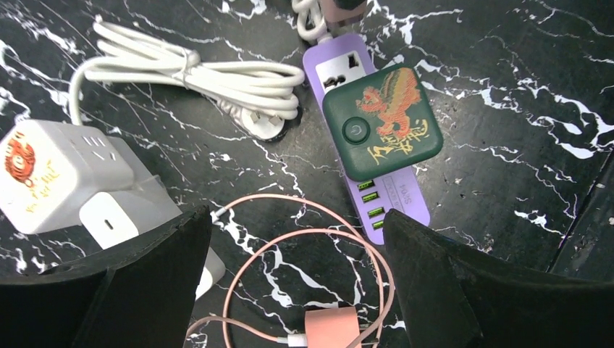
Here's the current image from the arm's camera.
In a pixel editor, which arrow, right or left, would you hold to drag a marker placed on the white power strip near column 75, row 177 over to the purple adapter? -> right
To pass between the purple adapter and the white power strip without going around either, which side of the purple adapter should the fingers skim past, left or right? -> left
Sweeping your gaze down the frame from its upper edge, which would you notice first, the white power strip or the purple adapter? -> the purple adapter
Reading the picture downward from its upper edge, which comes last, the purple adapter or the white power strip? -> the white power strip
